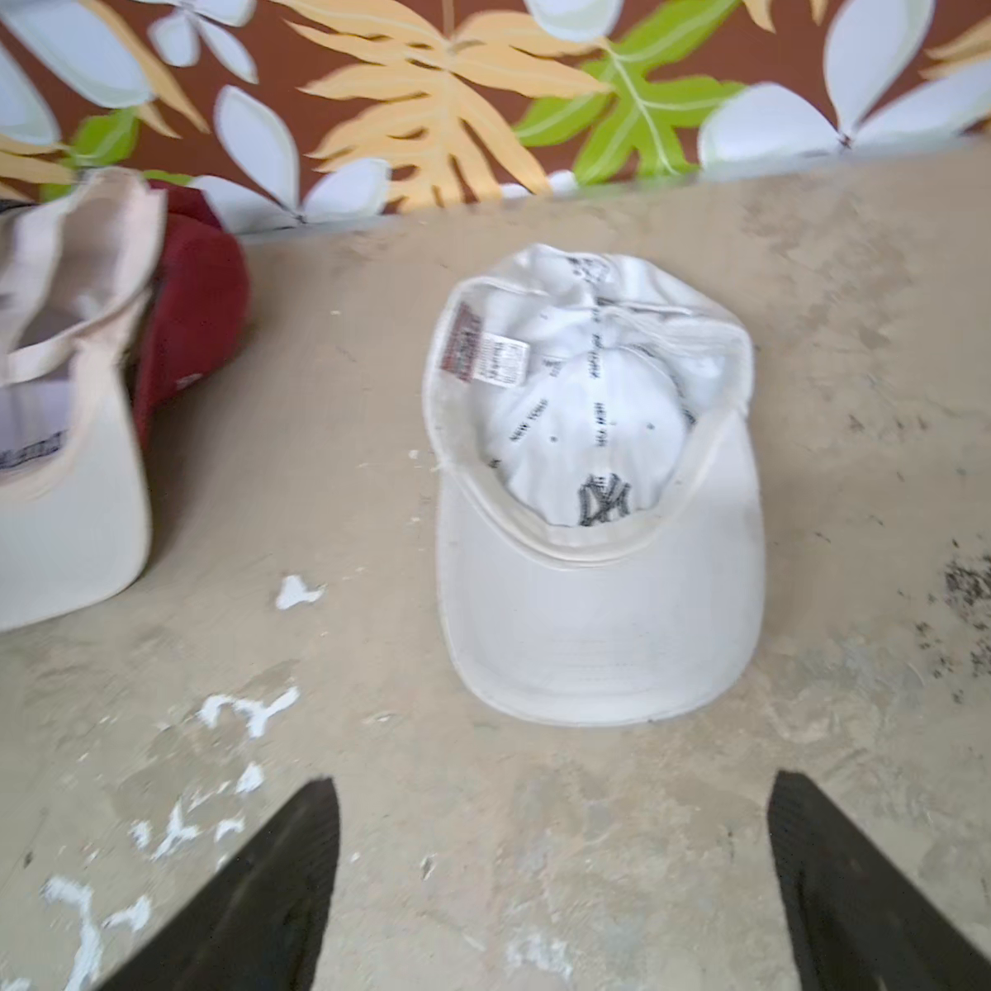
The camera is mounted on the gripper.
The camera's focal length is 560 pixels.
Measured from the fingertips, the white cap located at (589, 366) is 28.0 centimetres away.
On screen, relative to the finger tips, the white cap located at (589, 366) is higher.
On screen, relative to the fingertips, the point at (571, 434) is higher.
